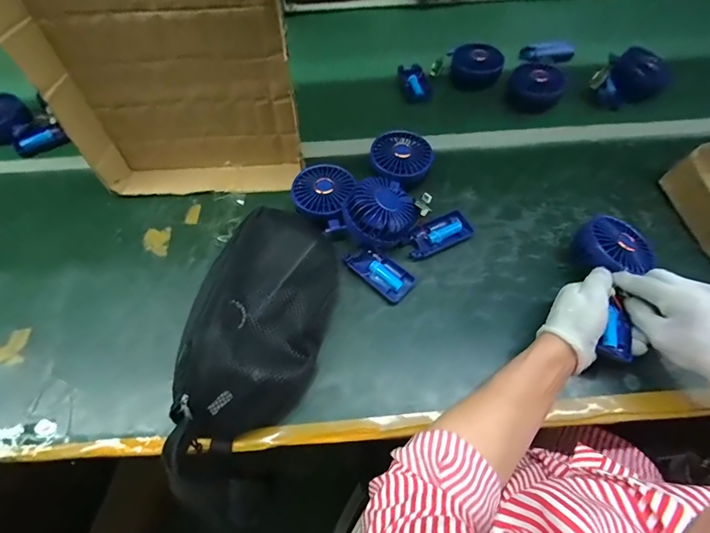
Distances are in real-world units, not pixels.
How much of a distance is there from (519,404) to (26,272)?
23.96 inches

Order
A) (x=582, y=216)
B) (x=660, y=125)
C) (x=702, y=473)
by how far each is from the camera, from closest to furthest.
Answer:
(x=582, y=216), (x=660, y=125), (x=702, y=473)

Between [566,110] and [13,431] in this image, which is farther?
[566,110]

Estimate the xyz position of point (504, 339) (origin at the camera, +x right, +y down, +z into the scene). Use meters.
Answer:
(0.181, 0.088, 0.482)

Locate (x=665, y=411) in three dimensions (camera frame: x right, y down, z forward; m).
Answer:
(0.330, 0.154, 0.424)

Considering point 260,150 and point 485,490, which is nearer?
point 485,490

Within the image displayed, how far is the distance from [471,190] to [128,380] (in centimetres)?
50.0

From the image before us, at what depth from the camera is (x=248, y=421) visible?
1.366 ft

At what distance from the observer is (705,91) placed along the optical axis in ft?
2.69

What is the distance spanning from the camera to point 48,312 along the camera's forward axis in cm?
49.2

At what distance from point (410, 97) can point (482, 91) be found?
12.2 cm

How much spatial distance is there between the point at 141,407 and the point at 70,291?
0.614 feet

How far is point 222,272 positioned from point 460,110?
557 millimetres

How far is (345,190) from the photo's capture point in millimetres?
534

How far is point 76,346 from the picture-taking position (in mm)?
475

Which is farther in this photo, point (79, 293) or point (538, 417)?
point (79, 293)

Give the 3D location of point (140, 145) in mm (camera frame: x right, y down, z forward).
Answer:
(-302, -171, 562)

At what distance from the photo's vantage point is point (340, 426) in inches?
16.67

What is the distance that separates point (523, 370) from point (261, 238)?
1.026 ft

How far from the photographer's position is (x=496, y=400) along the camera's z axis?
389mm

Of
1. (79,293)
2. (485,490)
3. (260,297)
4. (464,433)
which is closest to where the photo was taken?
(485,490)

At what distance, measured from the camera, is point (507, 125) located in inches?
29.25

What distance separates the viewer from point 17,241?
531 millimetres
